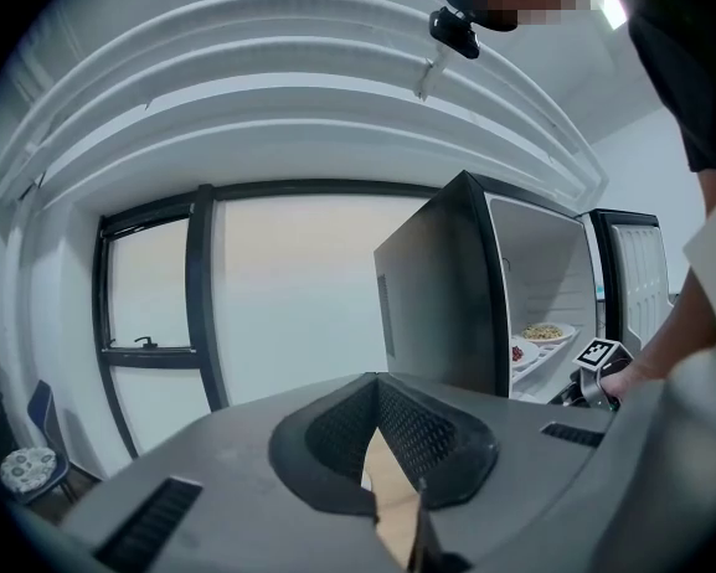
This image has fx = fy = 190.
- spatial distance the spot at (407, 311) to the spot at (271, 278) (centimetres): 78
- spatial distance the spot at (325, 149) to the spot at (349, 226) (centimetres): 41
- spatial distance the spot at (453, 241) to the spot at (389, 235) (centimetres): 88
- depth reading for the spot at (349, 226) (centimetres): 100
